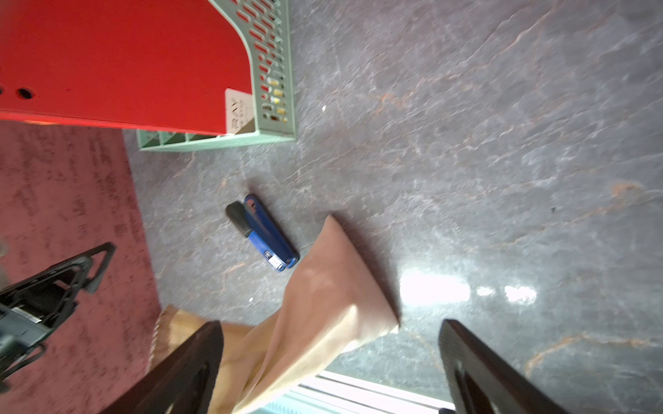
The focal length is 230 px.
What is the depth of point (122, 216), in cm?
70.4
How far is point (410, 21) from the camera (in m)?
0.293
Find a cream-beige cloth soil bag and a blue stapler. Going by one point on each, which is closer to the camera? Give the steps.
Cream-beige cloth soil bag: pixel (335, 314), depth ≈ 26.1 cm
Blue stapler: pixel (247, 214), depth ≈ 41.7 cm
Compare the depths: 26.1 < 41.7
Answer: cream-beige cloth soil bag
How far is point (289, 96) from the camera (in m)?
0.377
